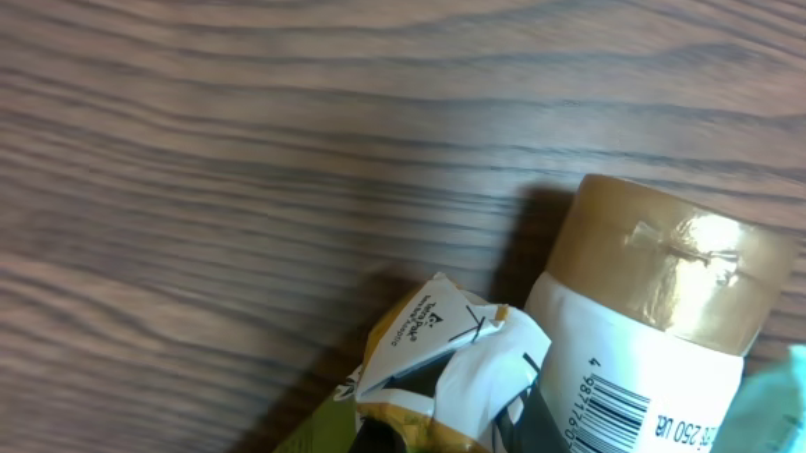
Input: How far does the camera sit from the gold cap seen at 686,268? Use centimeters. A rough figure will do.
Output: 9 cm.
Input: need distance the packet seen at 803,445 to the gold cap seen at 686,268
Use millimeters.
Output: 71 mm.
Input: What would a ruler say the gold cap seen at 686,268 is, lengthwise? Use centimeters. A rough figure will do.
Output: 4 cm.
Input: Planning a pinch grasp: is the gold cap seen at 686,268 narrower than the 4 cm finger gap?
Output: Yes.
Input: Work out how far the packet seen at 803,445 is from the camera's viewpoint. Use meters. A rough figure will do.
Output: 0.11 m.
